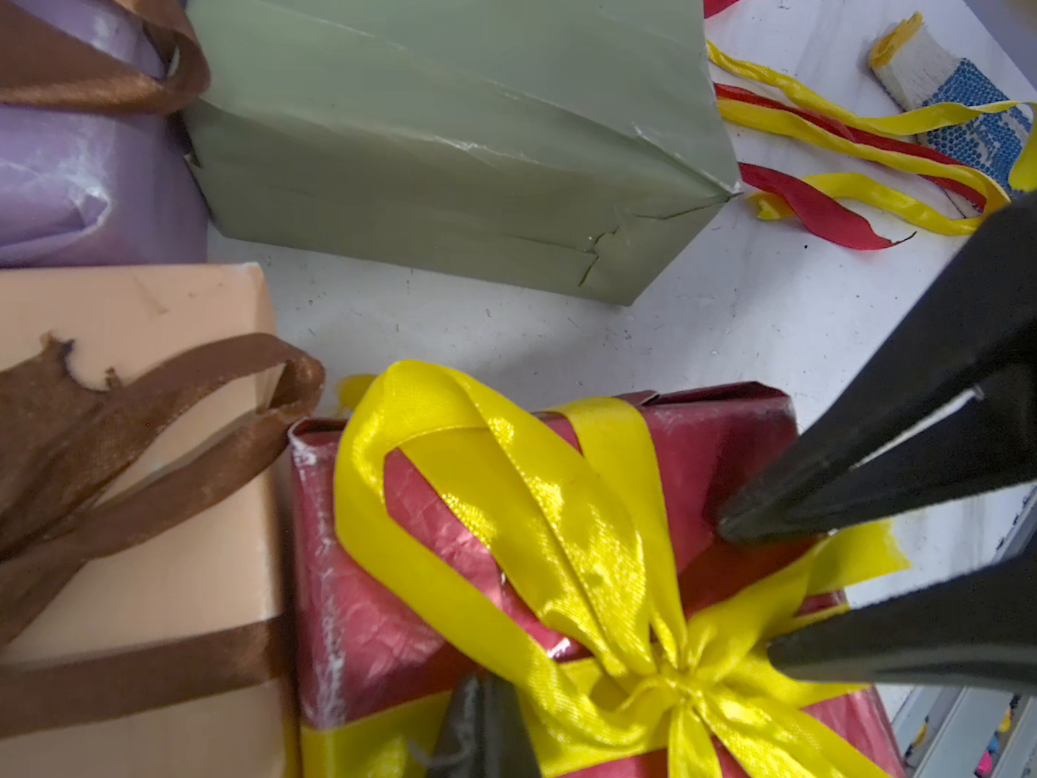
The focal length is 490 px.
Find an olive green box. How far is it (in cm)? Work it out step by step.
Location: (485, 139)
Opposite edges: (194, 151), (732, 151)
Apparent size = 732 − 194 = 538 px
Actual size ≈ 17.1 cm
Distance = focal length × actual size ÷ apparent size = 490 × 17.1 ÷ 538 = 15.6 cm
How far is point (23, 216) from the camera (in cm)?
10.0
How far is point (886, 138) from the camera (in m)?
0.297
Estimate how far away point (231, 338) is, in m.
0.109
